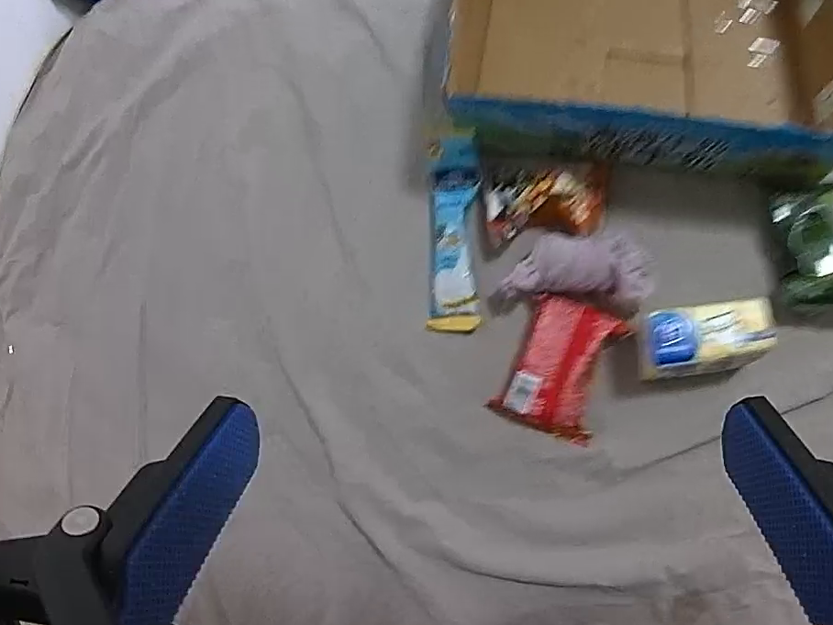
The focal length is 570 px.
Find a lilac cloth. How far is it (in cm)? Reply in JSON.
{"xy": [605, 262], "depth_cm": 33.8}
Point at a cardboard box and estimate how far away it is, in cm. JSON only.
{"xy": [610, 23], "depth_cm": 40.2}
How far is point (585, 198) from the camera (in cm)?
35.5
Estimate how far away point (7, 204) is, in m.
0.388
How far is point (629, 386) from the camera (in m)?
0.327
